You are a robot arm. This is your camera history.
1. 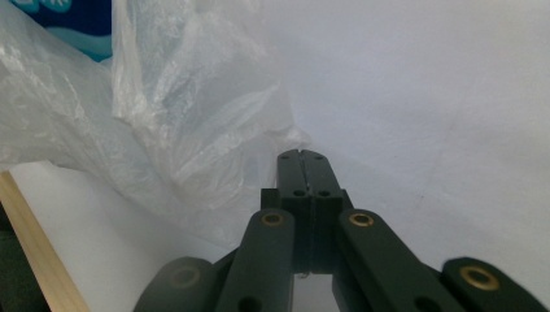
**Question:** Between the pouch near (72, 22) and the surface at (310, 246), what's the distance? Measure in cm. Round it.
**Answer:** 13

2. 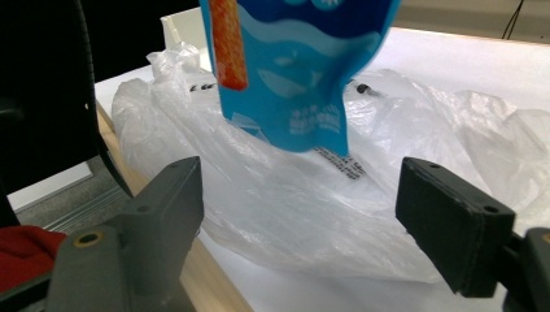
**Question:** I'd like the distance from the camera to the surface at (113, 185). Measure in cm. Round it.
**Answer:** 140

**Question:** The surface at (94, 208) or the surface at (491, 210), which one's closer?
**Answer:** surface at (491, 210)

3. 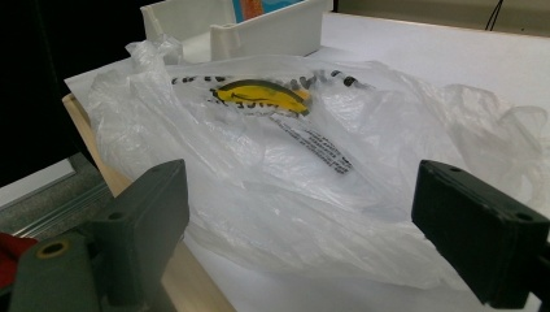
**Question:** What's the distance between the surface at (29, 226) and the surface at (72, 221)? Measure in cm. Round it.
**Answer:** 19

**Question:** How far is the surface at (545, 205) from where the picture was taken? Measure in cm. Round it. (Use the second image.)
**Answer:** 18

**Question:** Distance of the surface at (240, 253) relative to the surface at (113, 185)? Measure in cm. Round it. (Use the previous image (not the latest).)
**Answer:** 144

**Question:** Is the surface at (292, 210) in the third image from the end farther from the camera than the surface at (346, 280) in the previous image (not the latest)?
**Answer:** Nope.

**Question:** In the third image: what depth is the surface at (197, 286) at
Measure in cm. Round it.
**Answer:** 18

